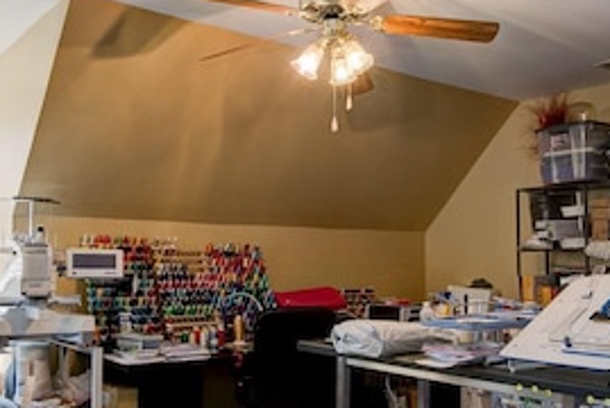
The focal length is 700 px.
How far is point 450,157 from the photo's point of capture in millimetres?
5655

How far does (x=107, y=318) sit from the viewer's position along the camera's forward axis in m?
4.38

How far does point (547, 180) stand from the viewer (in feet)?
15.7

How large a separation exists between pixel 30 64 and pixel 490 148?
349cm

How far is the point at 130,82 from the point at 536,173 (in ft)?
10.0

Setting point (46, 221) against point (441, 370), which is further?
point (46, 221)

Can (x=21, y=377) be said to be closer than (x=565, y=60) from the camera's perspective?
Yes

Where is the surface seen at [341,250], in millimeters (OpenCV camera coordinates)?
(295, 399, 5778)

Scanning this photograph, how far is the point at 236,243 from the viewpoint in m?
5.18

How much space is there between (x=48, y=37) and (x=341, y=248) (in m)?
2.90

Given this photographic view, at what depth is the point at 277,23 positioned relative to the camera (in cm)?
392

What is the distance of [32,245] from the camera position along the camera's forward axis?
3.69 metres

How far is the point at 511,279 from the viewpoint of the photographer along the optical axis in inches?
214

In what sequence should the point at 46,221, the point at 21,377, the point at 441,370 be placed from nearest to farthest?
1. the point at 441,370
2. the point at 21,377
3. the point at 46,221

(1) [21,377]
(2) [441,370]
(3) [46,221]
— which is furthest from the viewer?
(3) [46,221]

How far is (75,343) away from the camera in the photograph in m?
3.73

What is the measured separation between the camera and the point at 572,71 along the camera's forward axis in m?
4.70

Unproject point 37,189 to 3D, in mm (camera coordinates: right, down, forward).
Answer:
(-1626, -75, 4288)

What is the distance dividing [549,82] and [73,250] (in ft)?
11.0

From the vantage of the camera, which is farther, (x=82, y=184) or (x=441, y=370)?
(x=82, y=184)

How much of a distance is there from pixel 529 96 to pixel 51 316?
3.73 meters

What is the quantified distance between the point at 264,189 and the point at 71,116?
1524 mm

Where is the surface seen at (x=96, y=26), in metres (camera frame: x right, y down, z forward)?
(-1.05, -0.88, 3.66)
